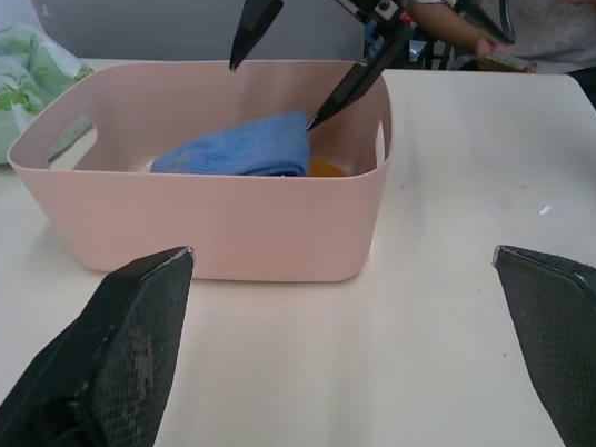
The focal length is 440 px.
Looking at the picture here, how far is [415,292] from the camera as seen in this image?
0.301 m

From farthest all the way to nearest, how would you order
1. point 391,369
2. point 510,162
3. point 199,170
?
point 510,162 > point 199,170 > point 391,369

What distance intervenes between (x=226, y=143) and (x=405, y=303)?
0.180 m

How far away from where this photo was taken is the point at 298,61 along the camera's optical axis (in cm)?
37.6

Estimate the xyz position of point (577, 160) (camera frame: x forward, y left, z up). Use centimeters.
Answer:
(40.5, -26.4, 5.9)

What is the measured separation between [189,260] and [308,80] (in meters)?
0.317

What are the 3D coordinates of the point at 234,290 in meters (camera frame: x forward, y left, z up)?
(0.318, 0.046, -0.048)

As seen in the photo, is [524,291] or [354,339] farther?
[354,339]

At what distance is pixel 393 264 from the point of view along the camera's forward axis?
322mm

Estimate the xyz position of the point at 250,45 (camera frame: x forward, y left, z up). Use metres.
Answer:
(0.287, 0.031, 0.117)

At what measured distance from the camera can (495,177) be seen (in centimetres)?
39.4

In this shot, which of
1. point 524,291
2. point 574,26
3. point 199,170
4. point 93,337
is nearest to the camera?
point 93,337

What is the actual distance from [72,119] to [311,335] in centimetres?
26.9

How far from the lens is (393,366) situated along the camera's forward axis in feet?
0.856

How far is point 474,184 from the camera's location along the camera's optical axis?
0.389 m

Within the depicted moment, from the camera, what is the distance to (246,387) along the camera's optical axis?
25.8 cm

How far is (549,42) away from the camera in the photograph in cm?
87.1

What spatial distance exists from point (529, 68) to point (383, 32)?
0.718 metres

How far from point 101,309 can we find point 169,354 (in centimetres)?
2.0

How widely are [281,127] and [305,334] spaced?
16.3 centimetres

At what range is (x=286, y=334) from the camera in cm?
28.5

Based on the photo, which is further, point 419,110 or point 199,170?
point 419,110

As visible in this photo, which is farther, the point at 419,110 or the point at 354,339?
the point at 419,110
